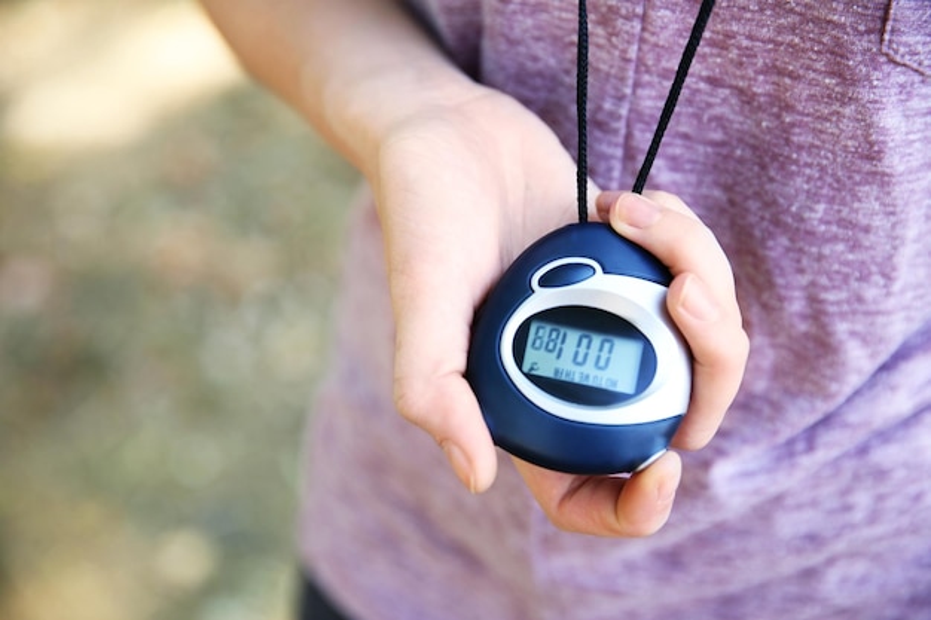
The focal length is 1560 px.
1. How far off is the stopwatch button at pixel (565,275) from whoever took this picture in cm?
41.8
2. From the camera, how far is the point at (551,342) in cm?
42.4
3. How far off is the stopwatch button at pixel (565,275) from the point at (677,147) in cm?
4.8
